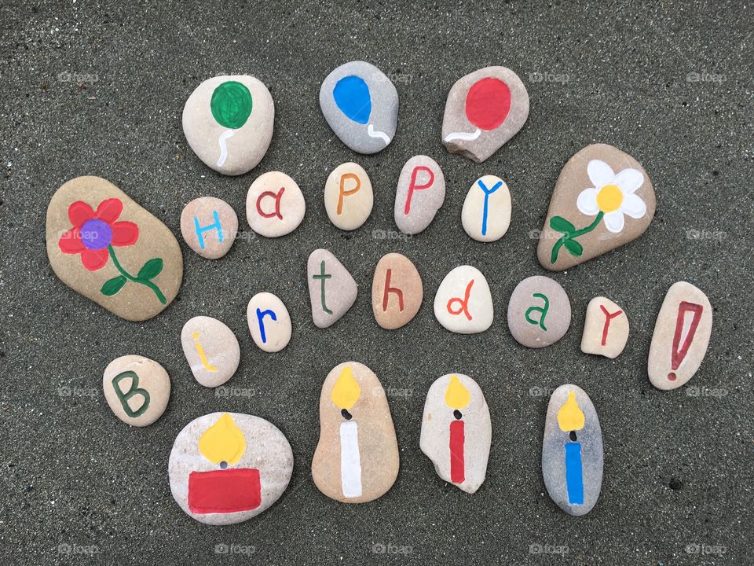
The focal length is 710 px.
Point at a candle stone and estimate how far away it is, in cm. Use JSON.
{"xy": [354, 437], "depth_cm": 36.1}
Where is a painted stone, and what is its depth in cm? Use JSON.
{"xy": [112, 249], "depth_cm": 35.9}
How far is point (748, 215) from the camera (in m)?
0.37
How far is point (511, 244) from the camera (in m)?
0.37
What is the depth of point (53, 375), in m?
0.37
